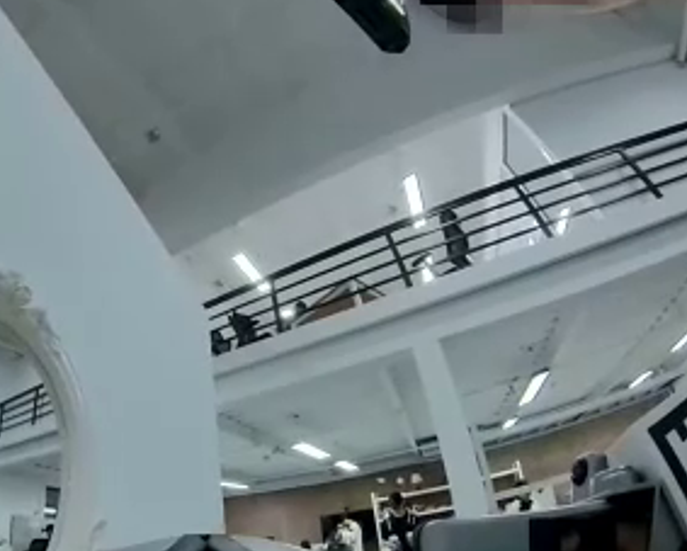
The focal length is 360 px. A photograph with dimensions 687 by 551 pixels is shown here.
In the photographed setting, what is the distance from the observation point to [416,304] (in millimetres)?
3332

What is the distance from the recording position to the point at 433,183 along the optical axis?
18.463 ft

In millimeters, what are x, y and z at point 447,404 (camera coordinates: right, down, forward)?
(827, 933, 2794)

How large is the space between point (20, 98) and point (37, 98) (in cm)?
9.8

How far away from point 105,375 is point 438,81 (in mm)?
5131

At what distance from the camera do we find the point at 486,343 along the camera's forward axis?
3.527 meters

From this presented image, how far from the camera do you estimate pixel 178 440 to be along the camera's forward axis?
0.900 meters

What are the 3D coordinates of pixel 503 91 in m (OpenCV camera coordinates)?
(2.193, -2.413, 4.950)

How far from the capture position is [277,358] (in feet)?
11.171

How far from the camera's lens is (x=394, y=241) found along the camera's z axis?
3.936 metres

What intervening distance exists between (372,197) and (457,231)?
5.544 ft

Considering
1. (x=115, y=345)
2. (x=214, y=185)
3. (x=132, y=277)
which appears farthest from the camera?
(x=214, y=185)

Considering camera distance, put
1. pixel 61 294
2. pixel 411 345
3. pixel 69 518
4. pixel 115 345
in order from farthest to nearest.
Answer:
pixel 411 345 > pixel 115 345 > pixel 61 294 > pixel 69 518

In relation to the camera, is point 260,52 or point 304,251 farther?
point 304,251

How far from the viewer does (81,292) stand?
2.378 feet

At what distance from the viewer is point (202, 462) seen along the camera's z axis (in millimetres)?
998

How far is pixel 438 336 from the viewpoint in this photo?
3162 mm

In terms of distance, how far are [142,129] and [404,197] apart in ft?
12.065

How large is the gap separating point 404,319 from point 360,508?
487.1 centimetres

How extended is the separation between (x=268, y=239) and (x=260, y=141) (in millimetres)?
1432

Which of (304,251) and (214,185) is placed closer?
(214,185)

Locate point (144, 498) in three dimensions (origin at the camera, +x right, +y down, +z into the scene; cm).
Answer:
(-42.7, 51.3, 64.6)

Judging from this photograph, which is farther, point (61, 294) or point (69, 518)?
point (61, 294)
